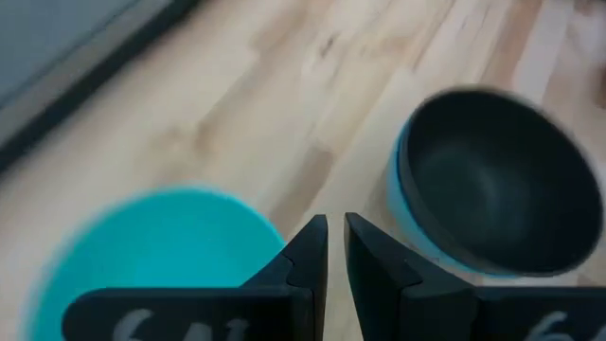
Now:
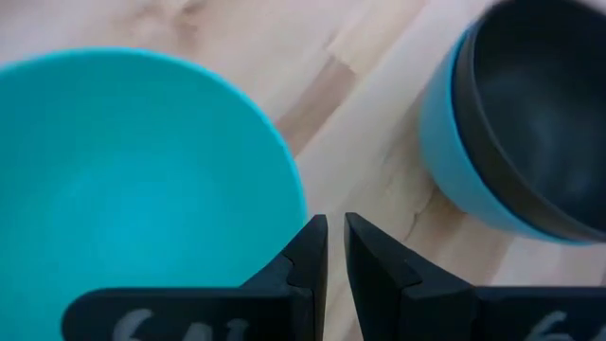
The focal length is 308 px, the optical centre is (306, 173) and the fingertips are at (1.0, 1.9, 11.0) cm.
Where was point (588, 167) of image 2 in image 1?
[522, 213]
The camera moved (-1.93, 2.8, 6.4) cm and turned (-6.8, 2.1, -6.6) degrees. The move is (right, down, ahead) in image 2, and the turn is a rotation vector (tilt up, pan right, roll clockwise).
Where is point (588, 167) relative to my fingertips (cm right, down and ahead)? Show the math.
Same point in image 1: (522, 213)
Lens distortion: small
Without the rotation = (522, 213) rotated by (6.8, -2.1, 6.6) degrees = (499, 199)
Disparity in x = 499 - 588 = -89 px
Pixels from centre = 499 - 306 = 193 px
Depth = (focal length * move right - pixels from centre * move ahead) / disparity = (308 * (-1.93) - 193 * 6.4) / (-89) = (-594.44 - 1235.2) / (-89) = -1829.64 / (-89) = 20.6 cm
Right of the camera: about 19.2 cm
Down from the camera: about -0.4 cm
Offset = (right, down, depth) - fingertips = (19.2, -0.4, 20.6) - (1.0, 1.9, 11.0) = (18.2, -2.3, 9.6) cm
Between the fingers? no
